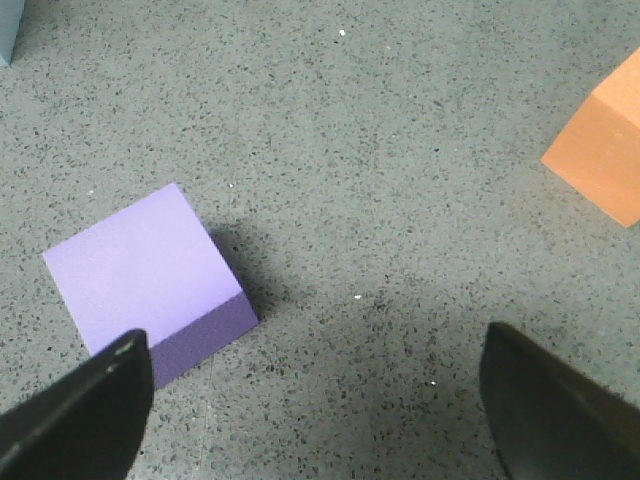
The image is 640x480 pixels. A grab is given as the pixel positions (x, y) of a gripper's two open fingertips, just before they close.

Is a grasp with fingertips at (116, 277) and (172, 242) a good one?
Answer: No

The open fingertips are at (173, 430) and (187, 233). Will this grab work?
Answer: No

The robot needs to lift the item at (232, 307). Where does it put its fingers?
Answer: [[77, 344], [242, 246]]

